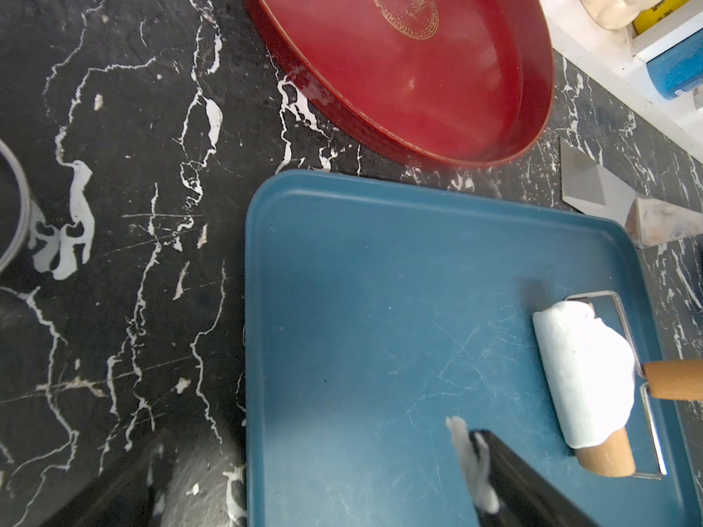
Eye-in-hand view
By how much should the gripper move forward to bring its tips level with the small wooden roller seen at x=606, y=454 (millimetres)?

73 millimetres.

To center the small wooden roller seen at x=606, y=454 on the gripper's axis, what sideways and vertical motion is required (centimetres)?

Right by 19.4 centimetres; down by 11.2 centimetres.

